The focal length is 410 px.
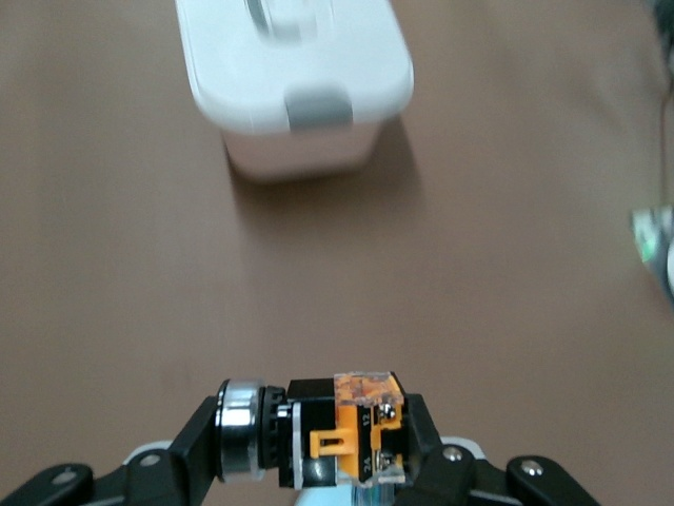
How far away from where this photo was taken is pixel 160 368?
0.445 m

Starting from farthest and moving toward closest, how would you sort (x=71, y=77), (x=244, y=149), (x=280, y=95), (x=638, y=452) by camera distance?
(x=71, y=77), (x=638, y=452), (x=244, y=149), (x=280, y=95)

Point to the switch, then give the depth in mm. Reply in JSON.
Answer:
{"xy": [347, 434], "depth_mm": 135}

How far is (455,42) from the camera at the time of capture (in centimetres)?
68.7

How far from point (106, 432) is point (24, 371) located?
11.1 cm

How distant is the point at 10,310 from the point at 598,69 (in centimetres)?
94.3

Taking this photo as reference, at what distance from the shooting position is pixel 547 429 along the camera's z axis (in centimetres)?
47.0

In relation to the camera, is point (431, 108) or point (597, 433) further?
point (431, 108)

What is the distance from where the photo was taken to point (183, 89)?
0.585m

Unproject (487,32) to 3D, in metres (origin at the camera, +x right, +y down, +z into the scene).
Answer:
(0.256, -0.394, 0.706)

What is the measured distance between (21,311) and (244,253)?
251mm

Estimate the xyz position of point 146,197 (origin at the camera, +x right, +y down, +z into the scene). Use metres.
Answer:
(-0.246, -0.077, 0.517)

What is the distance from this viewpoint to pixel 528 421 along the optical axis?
471 millimetres

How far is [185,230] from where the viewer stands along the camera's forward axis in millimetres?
507

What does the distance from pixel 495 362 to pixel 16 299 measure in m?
0.558

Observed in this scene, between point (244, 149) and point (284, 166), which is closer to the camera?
point (244, 149)

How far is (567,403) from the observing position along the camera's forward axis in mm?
485

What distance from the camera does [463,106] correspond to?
2.091 feet
